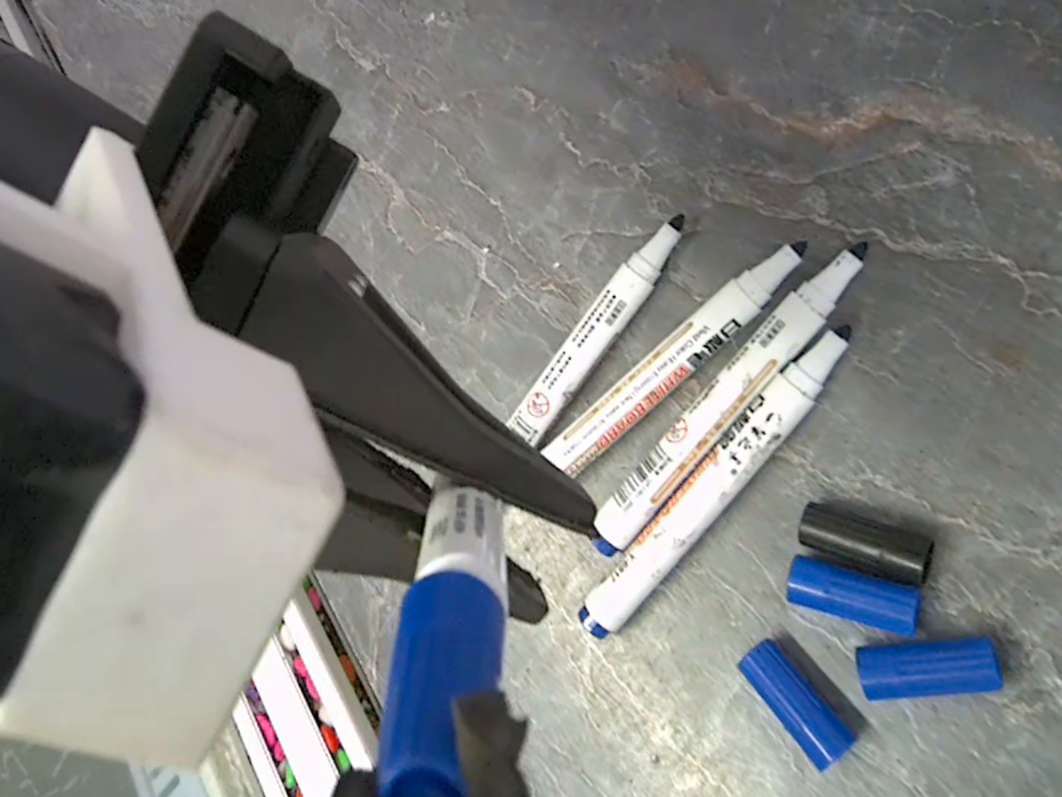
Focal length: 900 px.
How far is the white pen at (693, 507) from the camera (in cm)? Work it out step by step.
Physical size ~ 12.3 cm
Endpoints: (589, 631), (847, 327)
Apparent size = sqrt((847 - 589)**2 + (631 - 327)**2) = 399 px
Distance = focal length * physical size / apparent size = 900 * 12.3 / 399 = 27.7 cm
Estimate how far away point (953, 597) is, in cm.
25.4
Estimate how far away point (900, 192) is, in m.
0.281
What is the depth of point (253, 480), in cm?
7.5
